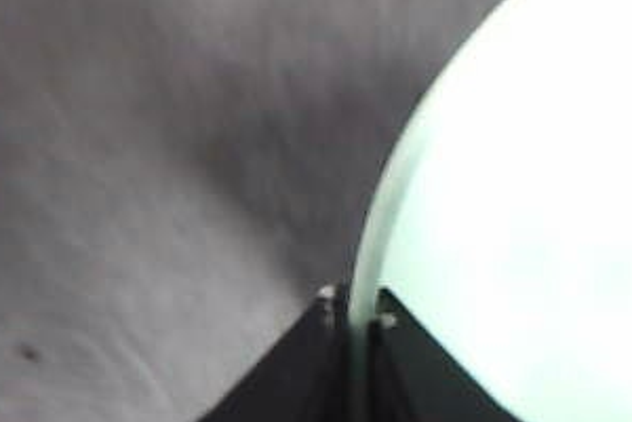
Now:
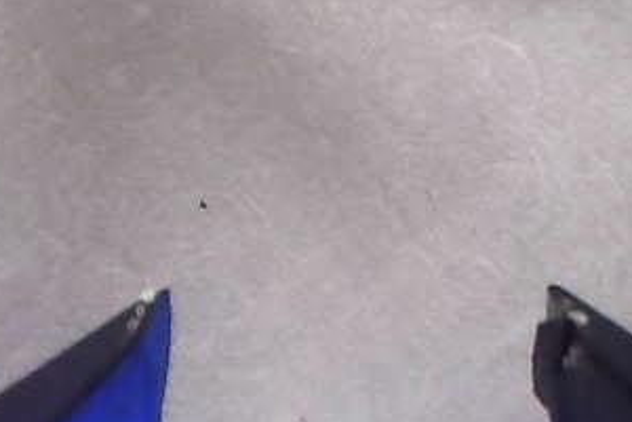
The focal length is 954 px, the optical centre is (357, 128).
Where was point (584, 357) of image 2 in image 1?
on the gripper
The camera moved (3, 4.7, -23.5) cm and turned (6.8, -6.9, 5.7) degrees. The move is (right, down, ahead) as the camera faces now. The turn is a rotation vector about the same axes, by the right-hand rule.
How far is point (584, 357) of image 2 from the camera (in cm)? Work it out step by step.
Match in image 1: it moves with the camera, so can't triangulate
Estimated depth: about 10.2 cm
